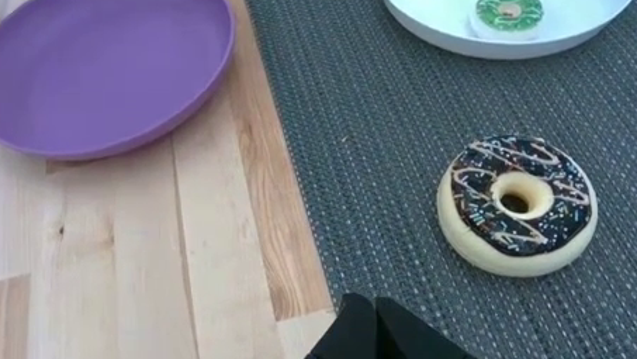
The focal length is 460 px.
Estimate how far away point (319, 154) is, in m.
0.299
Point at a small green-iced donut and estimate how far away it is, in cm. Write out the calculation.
Location: (506, 16)
Edges: (473, 14), (543, 14)
Apparent size = 543 - 473 = 70 px
Real size ~ 4.8 cm
Depth = focal length * real size / apparent size = 460 * 4.8 / 70 = 31.5 cm
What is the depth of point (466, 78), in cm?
32.1
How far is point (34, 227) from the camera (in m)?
0.290
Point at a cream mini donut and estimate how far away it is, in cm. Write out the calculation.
Location: (516, 197)
Edges: (438, 206), (596, 206)
Apparent size = 596 - 438 = 158 px
Real size ~ 8.0 cm
Depth = focal length * real size / apparent size = 460 * 8.0 / 158 = 23.3 cm
